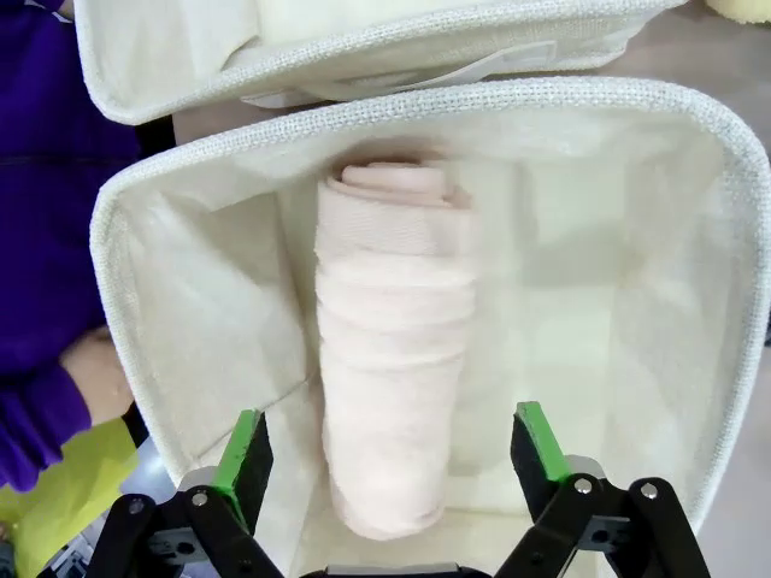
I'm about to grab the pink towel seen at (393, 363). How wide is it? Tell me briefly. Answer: About 7.1 centimetres.
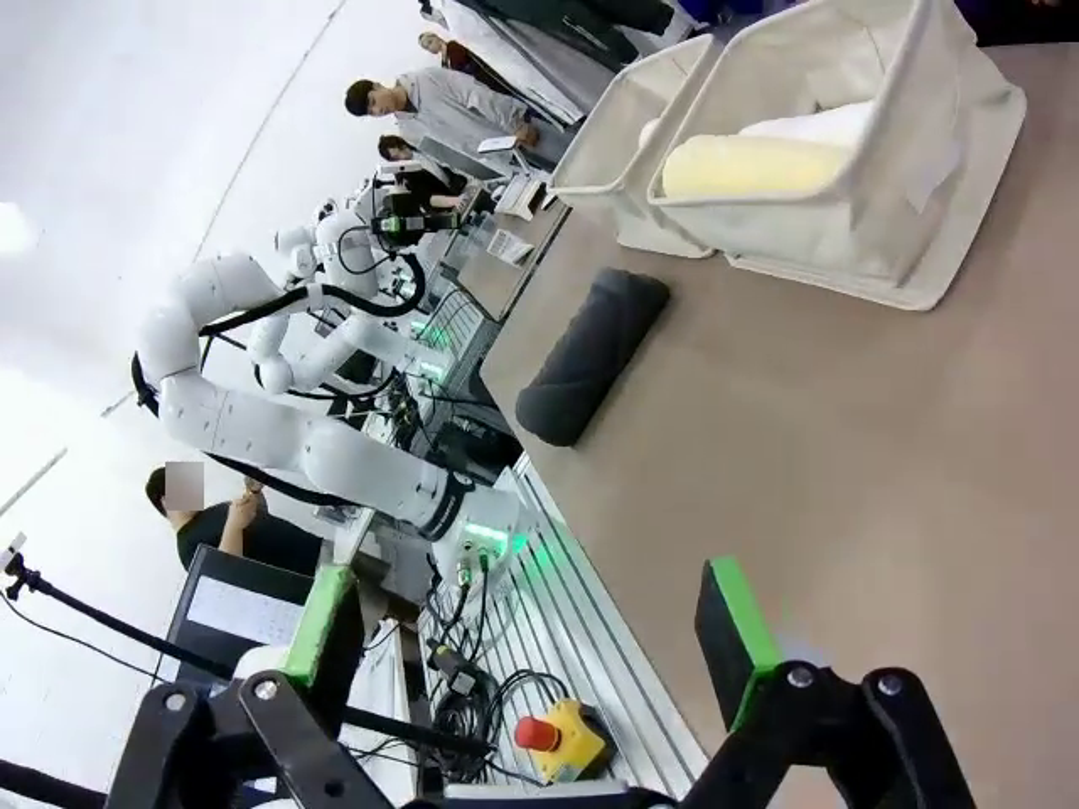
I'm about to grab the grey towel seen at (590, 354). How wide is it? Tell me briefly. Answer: About 7.7 centimetres.
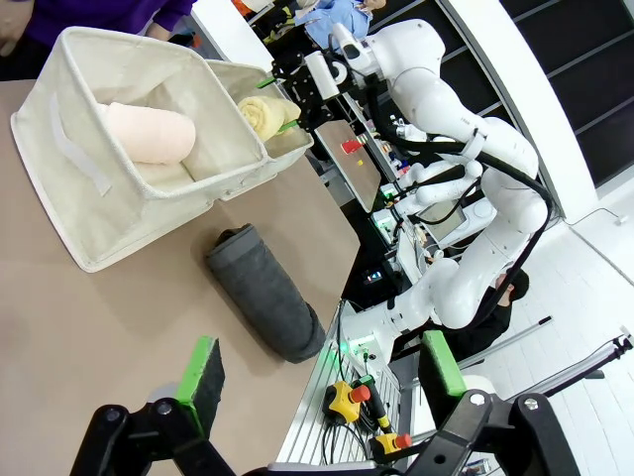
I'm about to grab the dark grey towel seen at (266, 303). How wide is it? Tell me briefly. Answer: About 8.8 centimetres.
